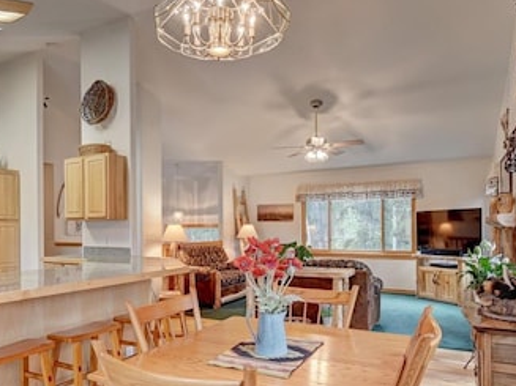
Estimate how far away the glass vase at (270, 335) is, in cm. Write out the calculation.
Edge pixels: (270, 312), (270, 359)
Physical size ≈ 18.8 cm
Size in pixels = 359 - 312 = 47 px
Focal length ≈ 430 px
Distance from the camera = focal length × physical size / size in pixels = 430 × 18.8 / 47 = 172.0 cm
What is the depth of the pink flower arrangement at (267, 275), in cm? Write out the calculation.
Edge pixels: (233, 260), (309, 260)
Physical size ≈ 30.0 cm
Size in pixels = 309 - 233 = 76 px
Distance from the camera = focal length × physical size / size in pixels = 430 × 30.0 / 76 = 169.7 cm
